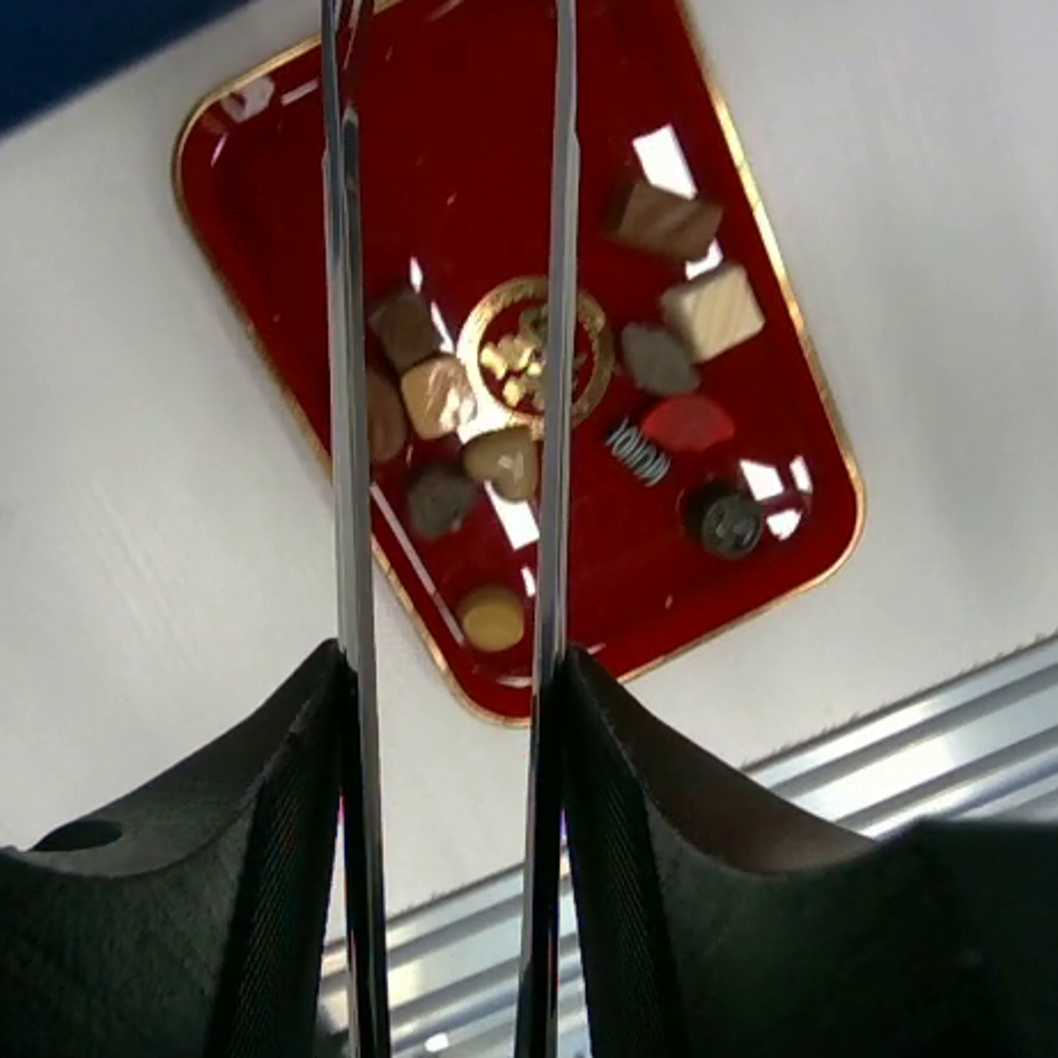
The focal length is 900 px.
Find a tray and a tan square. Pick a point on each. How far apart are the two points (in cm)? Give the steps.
Tray: pixel (455, 92), depth: about 29.1 cm
Tan square: pixel (710, 310), depth: about 30.4 cm
Difference in the image plane: about 10.9 cm
Depth difference = 30.4 - 29.1 = 1.3 cm
Total distance = sqrt(difference in the image plane^2 + depth difference^2) = sqrt(10.9^2 + 1.3^2) = 11.0 cm
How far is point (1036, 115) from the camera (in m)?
0.31
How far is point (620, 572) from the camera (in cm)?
34.5
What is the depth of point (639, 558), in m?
0.34
